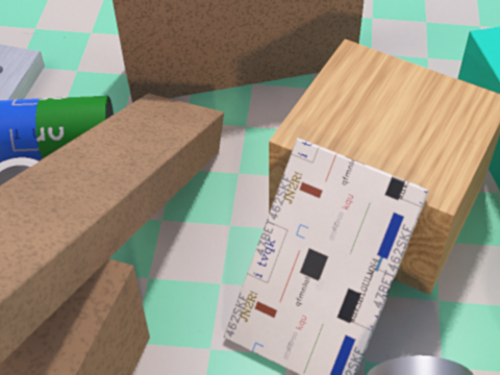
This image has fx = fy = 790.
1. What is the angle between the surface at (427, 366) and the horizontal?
1°.
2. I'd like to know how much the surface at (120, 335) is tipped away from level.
90°.
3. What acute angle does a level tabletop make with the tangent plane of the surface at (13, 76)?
0°.
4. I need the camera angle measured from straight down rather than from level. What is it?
39°.
